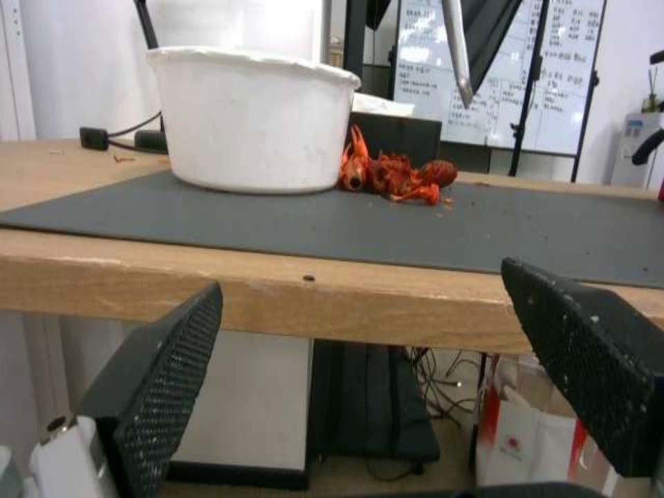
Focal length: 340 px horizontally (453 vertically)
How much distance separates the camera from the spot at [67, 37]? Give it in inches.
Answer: 30.1 inches.
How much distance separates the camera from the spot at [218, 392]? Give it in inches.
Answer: 38.0 inches.
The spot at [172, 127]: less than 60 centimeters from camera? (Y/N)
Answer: Y.
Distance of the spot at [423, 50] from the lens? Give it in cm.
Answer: 238.9 centimeters.
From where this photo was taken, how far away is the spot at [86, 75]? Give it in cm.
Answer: 78.3 centimeters.
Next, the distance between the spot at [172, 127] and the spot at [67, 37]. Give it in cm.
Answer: 69.1 centimeters.
